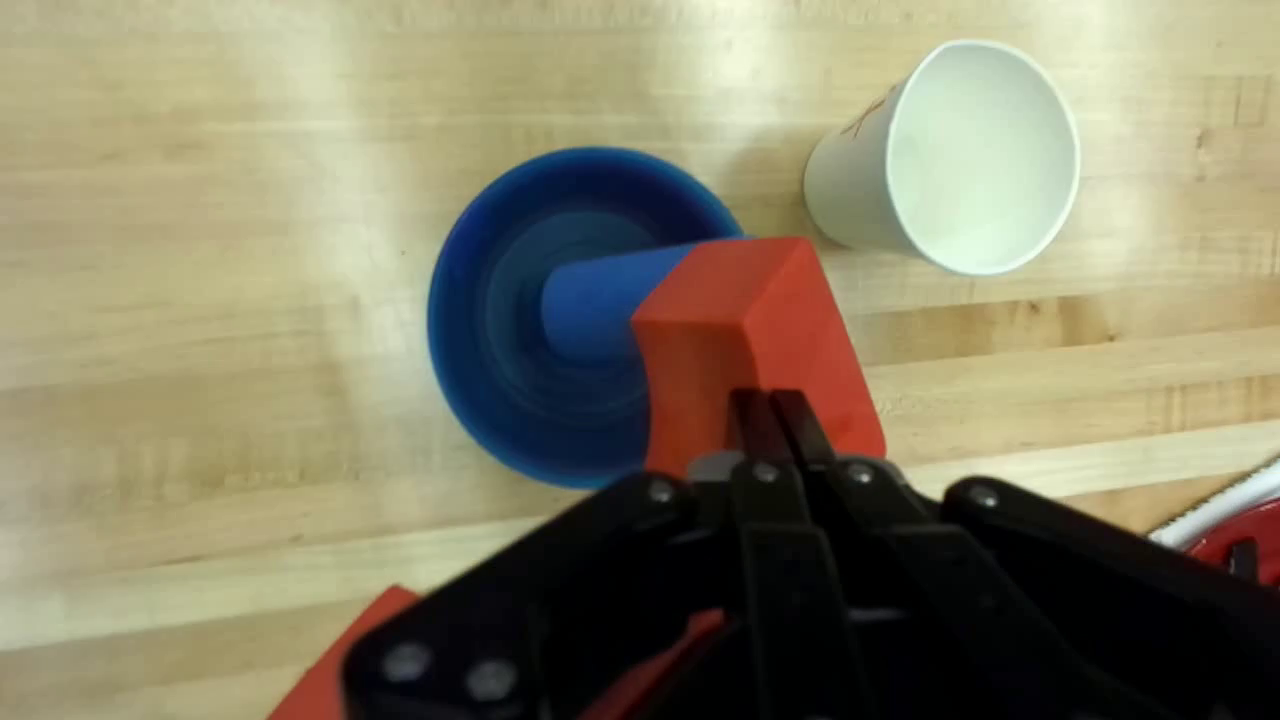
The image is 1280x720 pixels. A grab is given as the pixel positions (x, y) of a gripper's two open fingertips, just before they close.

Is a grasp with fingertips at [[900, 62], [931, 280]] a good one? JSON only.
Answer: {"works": true}

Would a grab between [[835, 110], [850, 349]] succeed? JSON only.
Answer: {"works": false, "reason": "finger_hits_object"}

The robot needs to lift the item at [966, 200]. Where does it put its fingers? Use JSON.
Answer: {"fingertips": [[894, 64], [924, 281]]}

